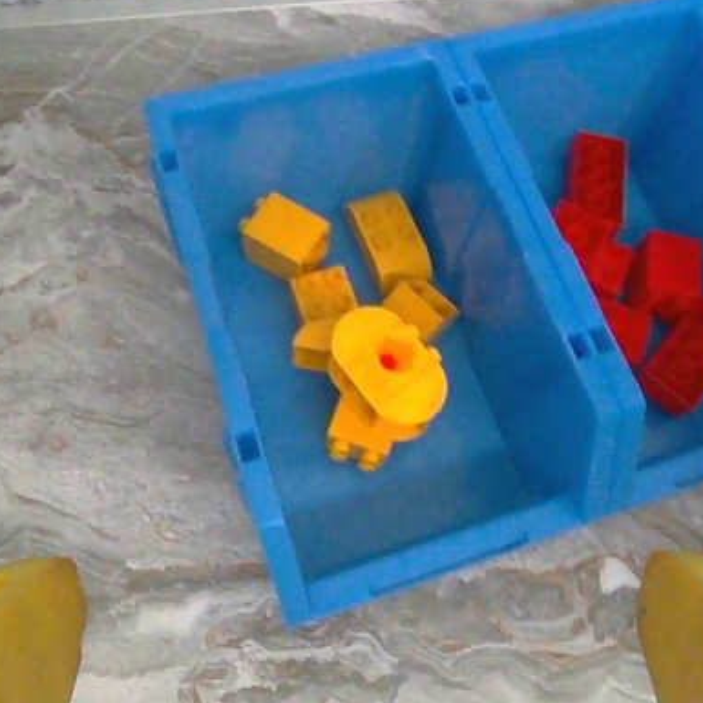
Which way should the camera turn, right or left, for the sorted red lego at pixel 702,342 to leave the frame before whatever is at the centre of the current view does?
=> left
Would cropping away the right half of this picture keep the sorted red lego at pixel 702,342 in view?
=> no
